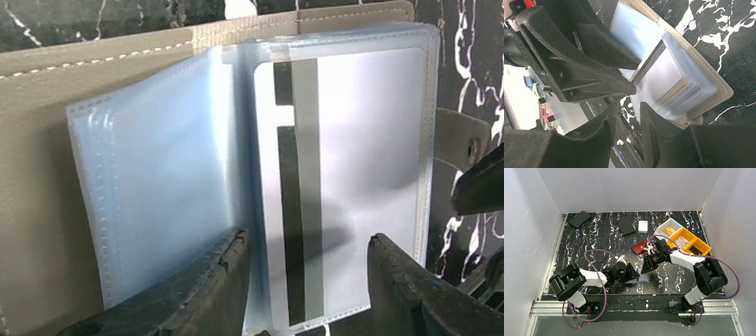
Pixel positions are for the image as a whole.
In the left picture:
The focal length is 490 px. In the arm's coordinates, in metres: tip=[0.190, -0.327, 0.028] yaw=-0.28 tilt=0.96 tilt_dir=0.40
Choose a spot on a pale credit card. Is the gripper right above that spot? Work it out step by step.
Pale credit card: pixel (339, 158)
Going straight down, the gripper lands at: (304, 242)
Gap right in the picture ≈ 0.011 m
Gap up in the picture ≈ 0.025 m
Picture right, in the arm's axes = (cos(yaw), sin(yaw)) = (cos(-0.28), sin(-0.28)) = (0.961, -0.276)
Picture up, in the arm's axes = (-sin(yaw), cos(yaw)) = (0.276, 0.961)
Move = gap right * picture right + gap up * picture up = 0.011 * (0.961, -0.276) + 0.025 * (0.276, 0.961) = (0.017, 0.021) m
Goal = tip + move = (0.190, -0.327) + (0.017, 0.021) = (0.207, -0.306) m
Length of the move = sqrt(0.017^2 + 0.021^2) = 0.027 m
Lined up (within 0.02 m)? 0.027 >= 0.02, so no
